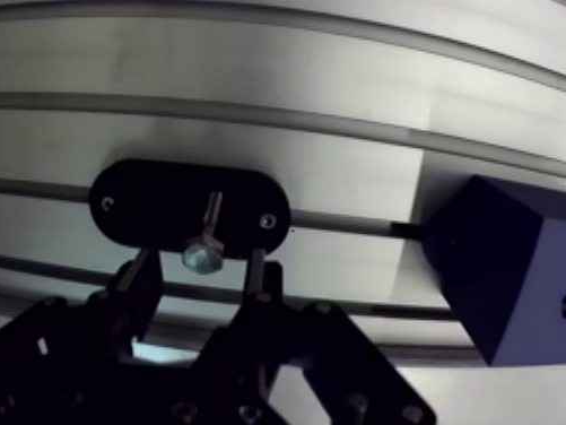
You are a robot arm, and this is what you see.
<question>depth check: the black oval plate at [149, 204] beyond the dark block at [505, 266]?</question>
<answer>Yes</answer>
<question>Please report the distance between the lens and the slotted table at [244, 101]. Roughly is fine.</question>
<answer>20 centimeters</answer>
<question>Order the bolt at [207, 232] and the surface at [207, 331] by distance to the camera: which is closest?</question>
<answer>The bolt at [207, 232]</answer>
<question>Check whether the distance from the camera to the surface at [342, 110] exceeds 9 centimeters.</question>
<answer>Yes</answer>
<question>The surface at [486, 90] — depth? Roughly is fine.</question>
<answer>20 centimeters</answer>
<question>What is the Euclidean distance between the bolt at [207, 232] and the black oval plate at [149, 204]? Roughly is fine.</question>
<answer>4 centimeters</answer>
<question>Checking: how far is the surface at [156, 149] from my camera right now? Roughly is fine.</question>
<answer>21 centimeters</answer>
